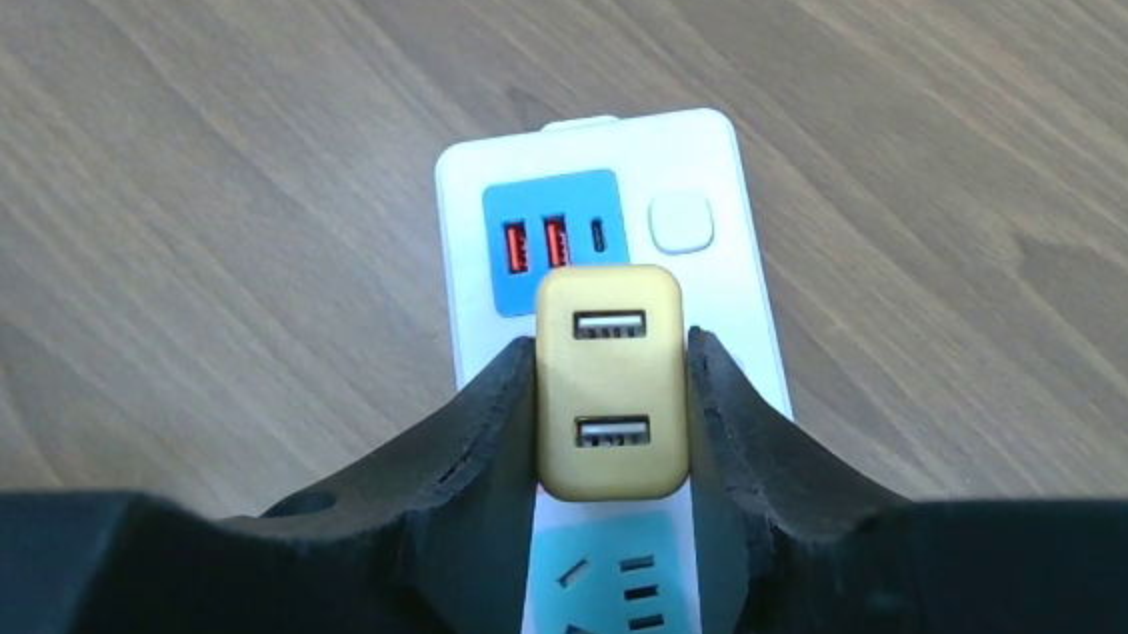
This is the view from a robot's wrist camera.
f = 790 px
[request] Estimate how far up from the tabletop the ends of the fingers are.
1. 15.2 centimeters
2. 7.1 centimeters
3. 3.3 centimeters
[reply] 2. 7.1 centimeters
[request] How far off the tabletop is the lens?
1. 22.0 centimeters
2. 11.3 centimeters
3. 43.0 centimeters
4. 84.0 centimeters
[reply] 1. 22.0 centimeters
